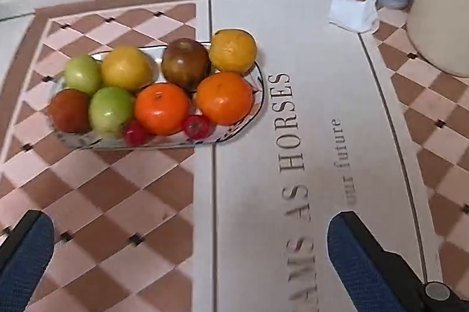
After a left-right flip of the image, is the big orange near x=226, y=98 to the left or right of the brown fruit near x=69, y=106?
left
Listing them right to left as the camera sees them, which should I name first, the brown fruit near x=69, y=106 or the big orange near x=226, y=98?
the big orange
